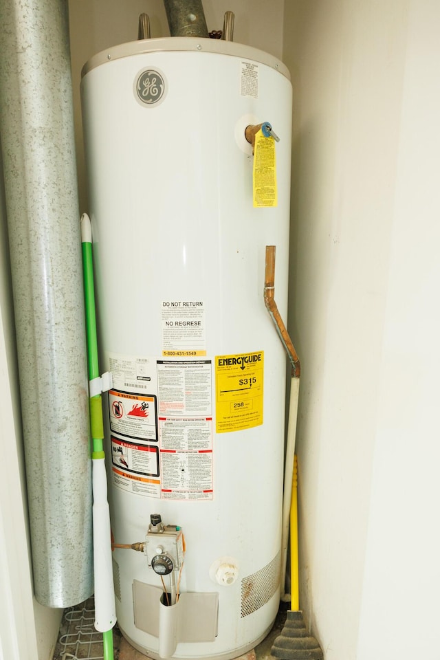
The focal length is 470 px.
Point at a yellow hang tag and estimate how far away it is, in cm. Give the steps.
Pixel: (265, 172)
Endpoints: (260, 128), (265, 205)
Apparent span = sqrt((265 - 260)**2 + (205 - 128)**2) = 77 px
Actual span ~ 16.3 cm
Depth = focal length * actual span / apparent span = 470 * 16.3 / 77 = 99.5 cm
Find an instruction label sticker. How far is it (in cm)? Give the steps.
Pixel: (239, 391)
Endpoints: (235, 430), (243, 353)
Apparent span = sqrt((243 - 235)**2 + (430 - 353)**2) = 77 px
Actual span ~ 17.7 cm
Depth = focal length * actual span / apparent span = 470 * 17.7 / 77 = 108.0 cm
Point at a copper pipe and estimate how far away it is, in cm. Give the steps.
Pixel: (276, 313)
Endpoints: (267, 245), (294, 377)
Apparent span = sqrt((294 - 267)**2 + (377 - 245)**2) = 135 px
Actual span ~ 30.9 cm
Depth = focal length * actual span / apparent span = 470 * 30.9 / 135 = 107.6 cm
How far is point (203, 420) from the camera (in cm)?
105.3
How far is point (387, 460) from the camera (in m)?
0.903
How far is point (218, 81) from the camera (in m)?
0.955
